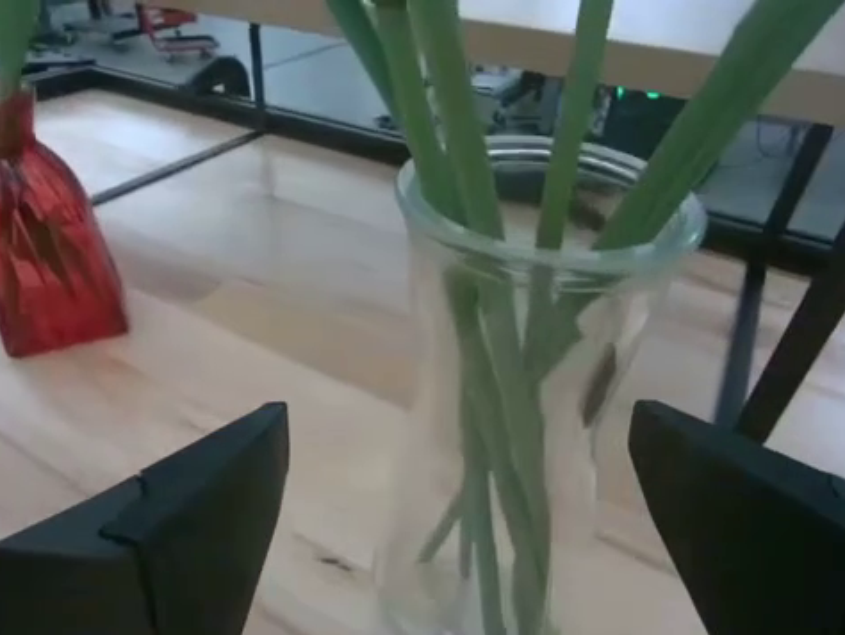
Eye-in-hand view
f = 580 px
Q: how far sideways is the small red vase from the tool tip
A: left by 16.7 centimetres
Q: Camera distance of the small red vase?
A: 24.5 centimetres
